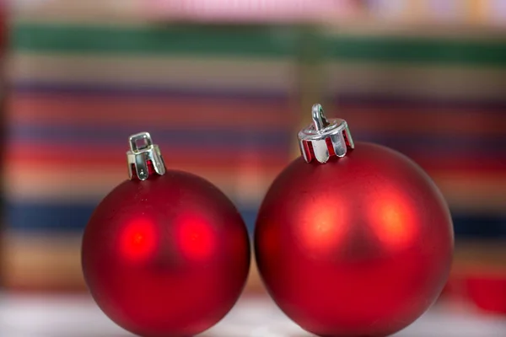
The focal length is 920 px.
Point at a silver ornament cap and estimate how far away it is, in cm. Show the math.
Pixel: (325, 137)
Edge pixels: (298, 144), (349, 131)
Span in pixels = sqrt((349 - 298)^2 + (144 - 131)^2) = 53 px
Physical span: about 1.6 cm
Depth = focal length * physical span / span in pixels = 920 * 1.6 / 53 = 27.8 cm
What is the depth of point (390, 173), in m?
0.278
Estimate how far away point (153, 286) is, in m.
0.275
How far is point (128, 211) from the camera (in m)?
0.278
